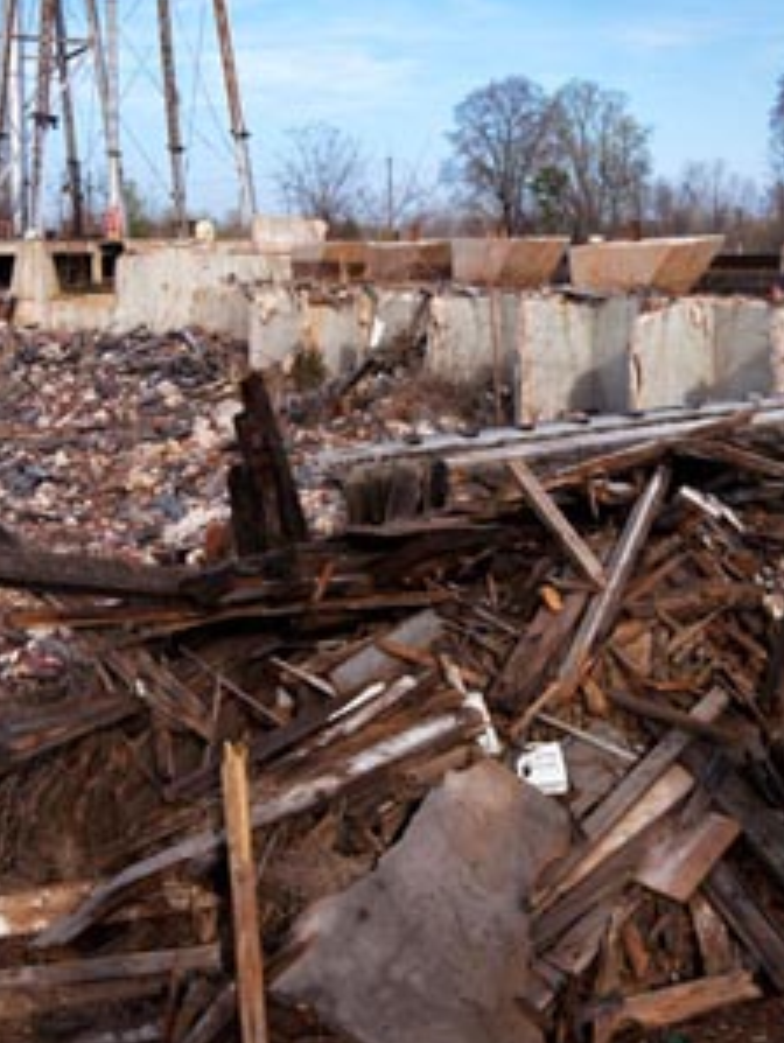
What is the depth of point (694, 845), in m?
3.764
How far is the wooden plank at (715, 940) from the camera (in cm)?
362.5
